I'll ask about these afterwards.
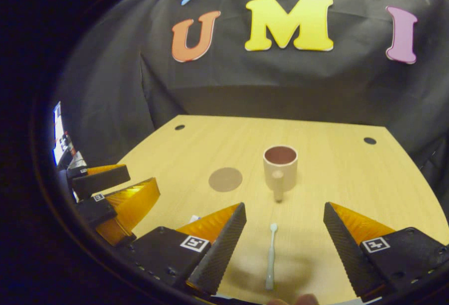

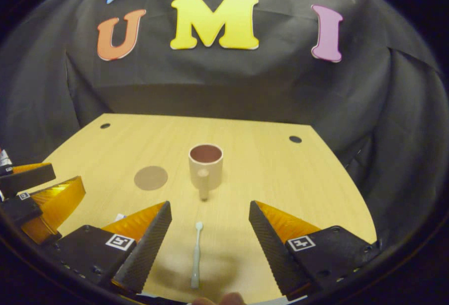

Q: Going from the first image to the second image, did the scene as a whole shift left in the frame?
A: Yes
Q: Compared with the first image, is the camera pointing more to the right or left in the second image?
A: Right
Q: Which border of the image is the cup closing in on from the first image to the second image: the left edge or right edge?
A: Left edge
